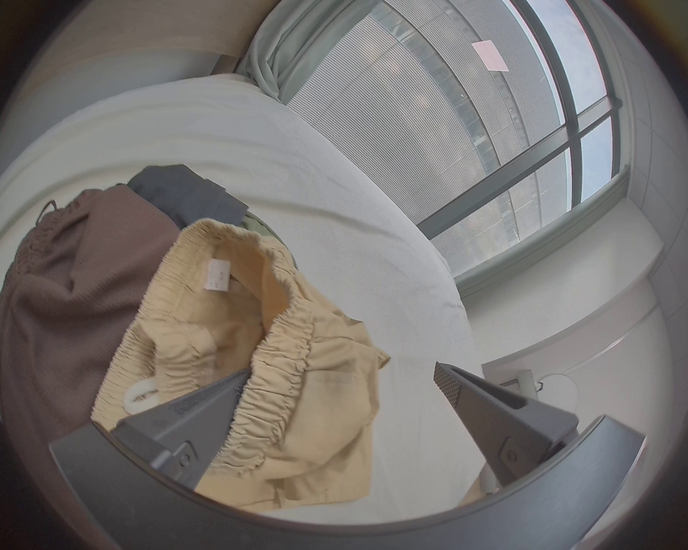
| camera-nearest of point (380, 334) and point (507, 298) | point (380, 334) |
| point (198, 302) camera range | 13.3 cm |
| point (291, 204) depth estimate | 34.5 cm |
